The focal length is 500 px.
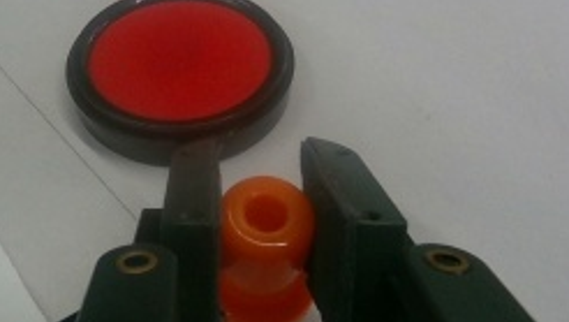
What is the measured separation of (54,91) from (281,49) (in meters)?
0.074

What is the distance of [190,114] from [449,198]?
0.074 m

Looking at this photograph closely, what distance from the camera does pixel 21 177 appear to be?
133mm

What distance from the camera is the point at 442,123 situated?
0.521 ft

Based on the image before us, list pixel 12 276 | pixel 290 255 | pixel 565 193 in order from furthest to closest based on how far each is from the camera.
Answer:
pixel 565 193 > pixel 12 276 > pixel 290 255

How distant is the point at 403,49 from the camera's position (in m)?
0.179

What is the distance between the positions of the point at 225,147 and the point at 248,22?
1.90 inches

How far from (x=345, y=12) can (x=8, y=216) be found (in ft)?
0.441

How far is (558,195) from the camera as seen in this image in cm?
14.6

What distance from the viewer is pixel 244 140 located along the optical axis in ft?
0.459

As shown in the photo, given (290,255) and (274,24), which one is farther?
(274,24)

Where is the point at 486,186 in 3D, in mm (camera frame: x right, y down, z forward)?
(54, 7, 146)

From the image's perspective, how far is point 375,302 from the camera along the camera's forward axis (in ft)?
0.254

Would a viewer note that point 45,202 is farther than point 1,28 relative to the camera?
No

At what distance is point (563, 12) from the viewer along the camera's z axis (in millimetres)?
199

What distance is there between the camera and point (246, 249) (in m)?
0.082

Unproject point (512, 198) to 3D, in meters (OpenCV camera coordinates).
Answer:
(0.060, 0.010, 0.144)
